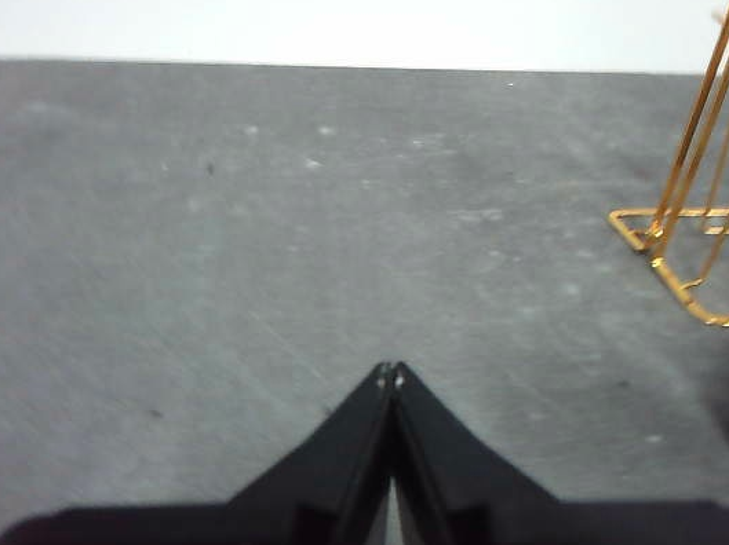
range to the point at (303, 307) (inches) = 14
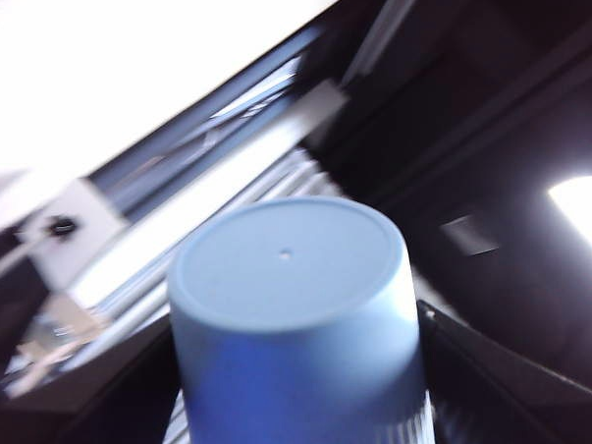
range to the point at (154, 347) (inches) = 4
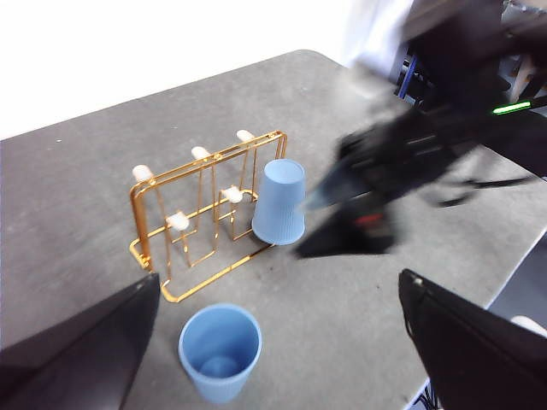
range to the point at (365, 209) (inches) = 12
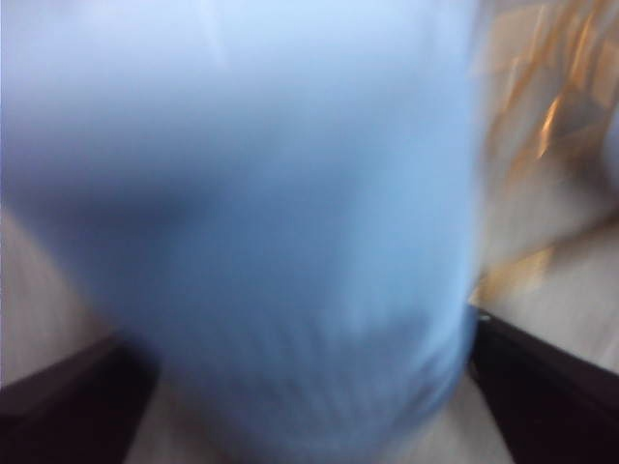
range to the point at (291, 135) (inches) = 7
